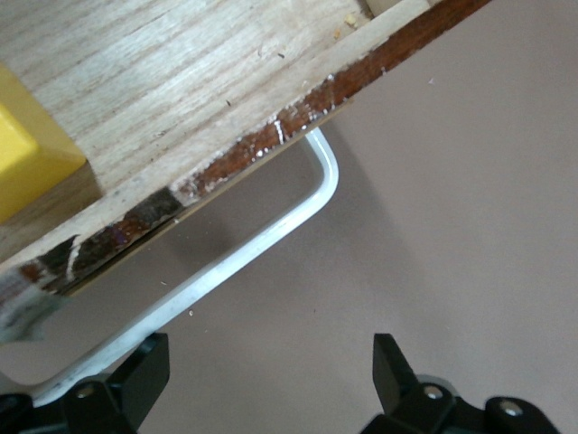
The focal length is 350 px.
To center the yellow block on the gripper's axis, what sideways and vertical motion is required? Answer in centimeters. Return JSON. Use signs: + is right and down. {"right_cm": -7.3, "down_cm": -8.8}
